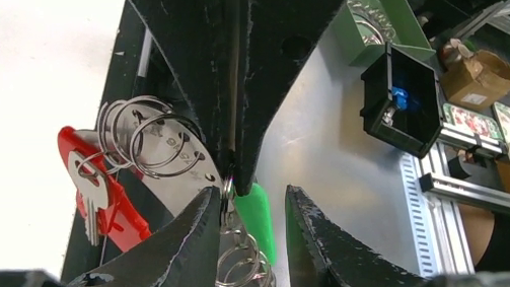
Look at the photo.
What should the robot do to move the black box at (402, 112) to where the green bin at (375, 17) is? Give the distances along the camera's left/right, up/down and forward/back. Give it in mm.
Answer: 25 millimeters left / 203 millimeters up / 93 millimeters forward.
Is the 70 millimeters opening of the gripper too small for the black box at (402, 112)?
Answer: Yes.
